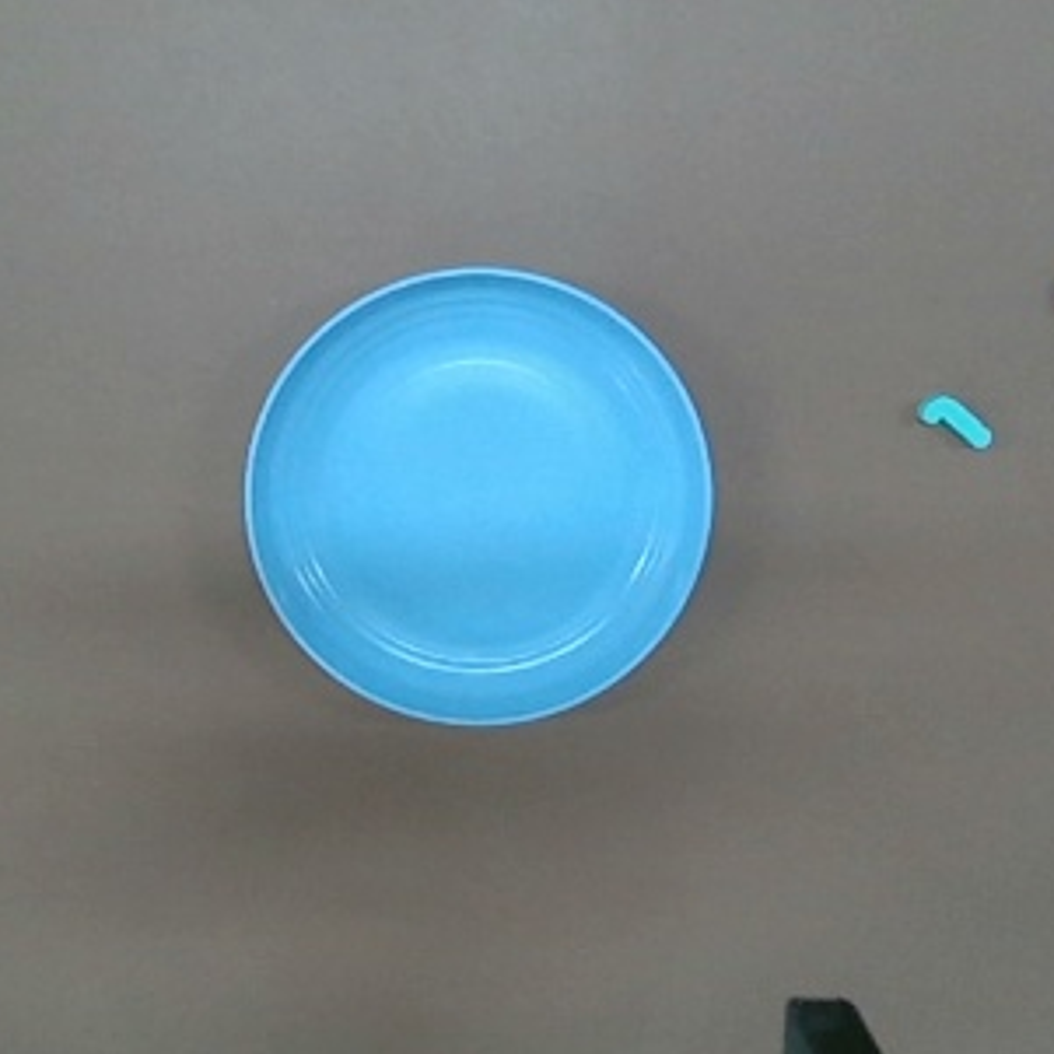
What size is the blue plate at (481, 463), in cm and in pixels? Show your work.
Actual size ~ 19.7 cm
Opposite edges: (246, 497), (712, 497)
Size in the image = 712 - 246 = 466 px
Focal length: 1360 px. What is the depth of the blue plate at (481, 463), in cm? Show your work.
Depth = focal length * actual size / size in the image = 1360 * 19.7 / 466 = 57.5 cm
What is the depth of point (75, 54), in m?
0.560
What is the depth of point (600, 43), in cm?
56.3
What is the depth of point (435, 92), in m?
0.566
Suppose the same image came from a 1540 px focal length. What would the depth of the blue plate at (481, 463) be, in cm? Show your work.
Depth = focal length * actual size / size in the image = 1540 * 19.7 / 466 = 65.1 cm
